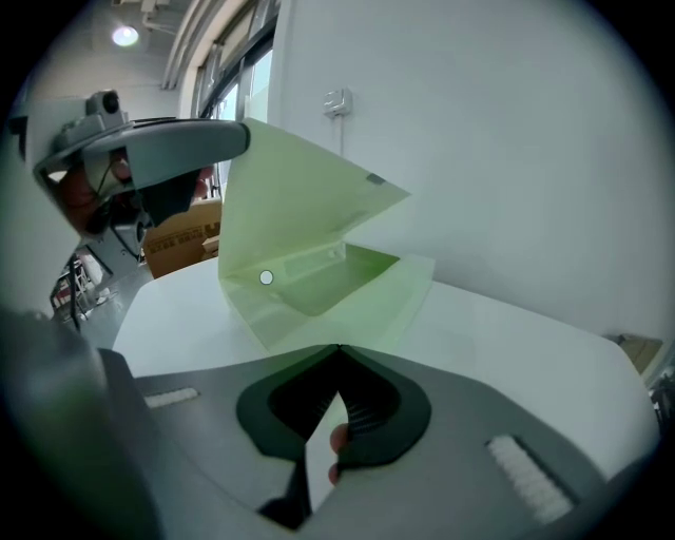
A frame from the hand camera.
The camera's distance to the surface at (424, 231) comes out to 39.6 centimeters.
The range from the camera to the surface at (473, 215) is 31.2 centimeters.
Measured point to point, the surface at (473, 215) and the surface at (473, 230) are 3.7 centimeters apart.
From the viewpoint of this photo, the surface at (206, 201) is 67.0 centimeters away.
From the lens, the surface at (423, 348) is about 19.0 centimeters away.
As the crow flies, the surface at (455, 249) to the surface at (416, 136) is 31.2 centimeters.
